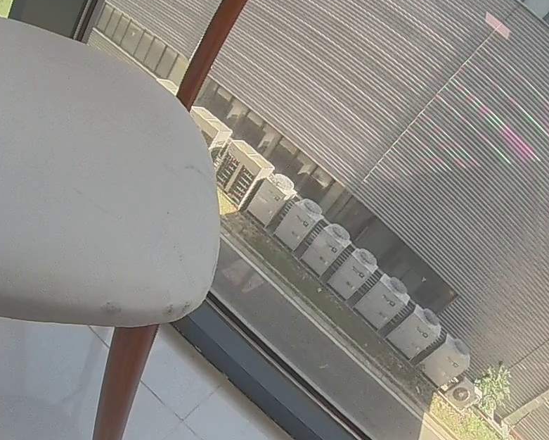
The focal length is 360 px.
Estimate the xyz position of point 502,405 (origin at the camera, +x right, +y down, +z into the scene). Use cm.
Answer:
(40.4, 31.3, 50.6)

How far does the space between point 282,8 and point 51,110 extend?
0.505 meters

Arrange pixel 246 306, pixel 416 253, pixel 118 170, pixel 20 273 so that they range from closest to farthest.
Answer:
pixel 20 273, pixel 118 170, pixel 416 253, pixel 246 306

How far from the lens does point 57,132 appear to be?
232 millimetres

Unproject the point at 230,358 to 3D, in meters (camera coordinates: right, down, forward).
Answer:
(-0.086, 0.246, 0.636)

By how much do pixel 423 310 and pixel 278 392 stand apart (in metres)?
0.304

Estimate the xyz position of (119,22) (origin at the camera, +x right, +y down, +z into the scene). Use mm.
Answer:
(-332, -431, 758)

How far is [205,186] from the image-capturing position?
0.272m

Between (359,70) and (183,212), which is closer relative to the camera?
(183,212)

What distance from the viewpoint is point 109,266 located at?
17.1 cm

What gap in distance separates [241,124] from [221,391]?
488 millimetres

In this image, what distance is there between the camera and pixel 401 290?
58.3 cm

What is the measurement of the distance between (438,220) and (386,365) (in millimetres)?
282

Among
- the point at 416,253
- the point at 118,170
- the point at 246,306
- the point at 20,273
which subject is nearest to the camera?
the point at 20,273

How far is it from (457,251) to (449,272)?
0.122 ft

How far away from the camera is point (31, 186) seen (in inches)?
7.17

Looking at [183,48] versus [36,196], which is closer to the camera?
[36,196]

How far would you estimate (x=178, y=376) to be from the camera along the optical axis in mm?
602

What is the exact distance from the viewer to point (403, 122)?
0.547 meters

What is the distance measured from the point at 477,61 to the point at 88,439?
771 millimetres

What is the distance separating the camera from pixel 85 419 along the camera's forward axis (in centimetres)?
46.1

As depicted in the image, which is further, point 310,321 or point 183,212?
point 310,321

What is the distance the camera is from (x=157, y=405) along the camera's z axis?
0.537m
